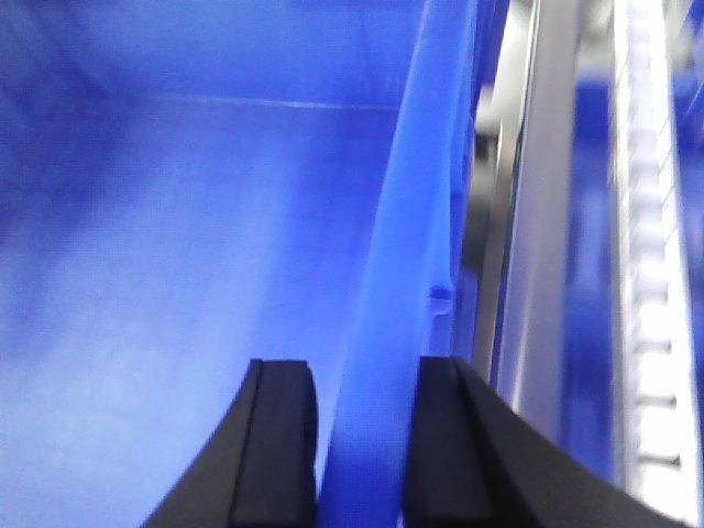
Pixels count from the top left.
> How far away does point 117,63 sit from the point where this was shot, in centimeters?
37.9
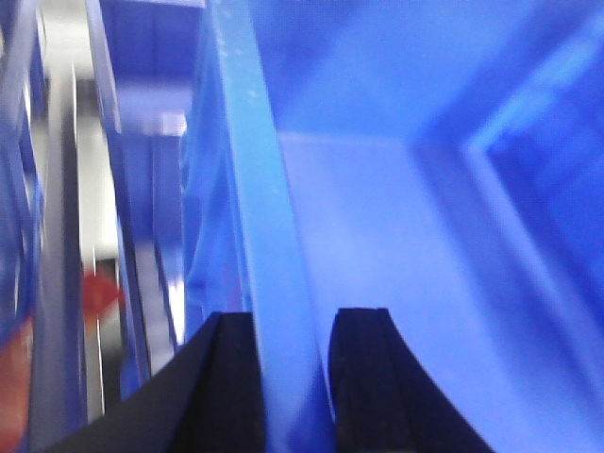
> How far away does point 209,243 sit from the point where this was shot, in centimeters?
25.3
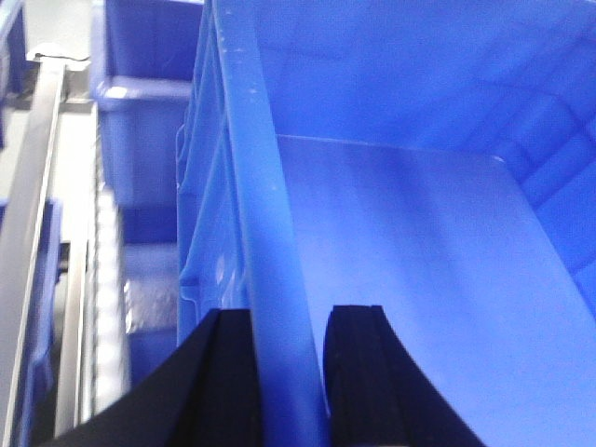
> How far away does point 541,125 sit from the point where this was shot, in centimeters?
39.6
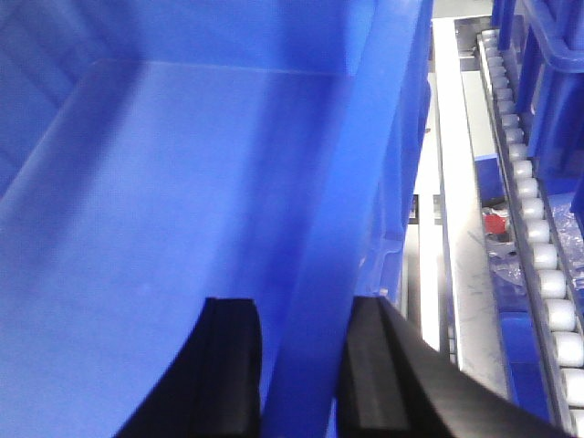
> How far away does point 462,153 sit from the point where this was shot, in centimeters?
54.2
